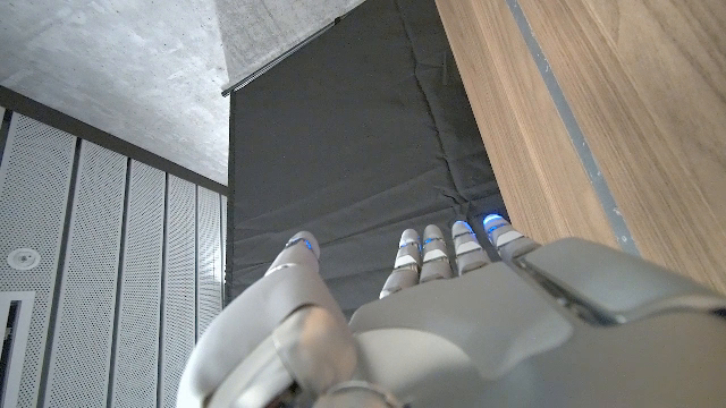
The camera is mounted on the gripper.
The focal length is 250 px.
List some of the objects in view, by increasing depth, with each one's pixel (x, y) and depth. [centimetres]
1. wooden panel: [547, 192]; 32.7 cm
2. black fabric curtain: [366, 134]; 77.2 cm

